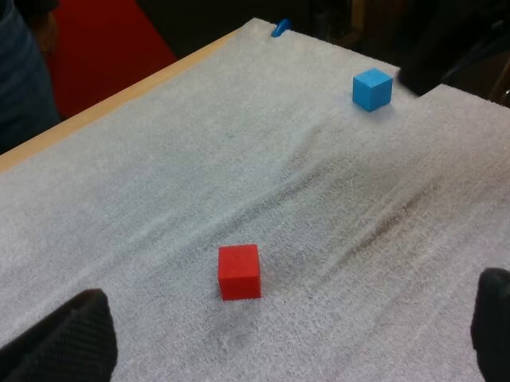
The red cube at pixel column 237, row 260 lies at a distance from the blue cube at pixel column 372, row 85 of about 34.0 cm.
Between the red cube at pixel column 237, row 260 and the blue cube at pixel column 372, row 85, the more distant from the lens is the blue cube.
The width across the blue cube at pixel column 372, row 85 works out to 5.3 cm.
To fit around the red cube at pixel column 237, row 260, the fingers should spread 3.9 cm.
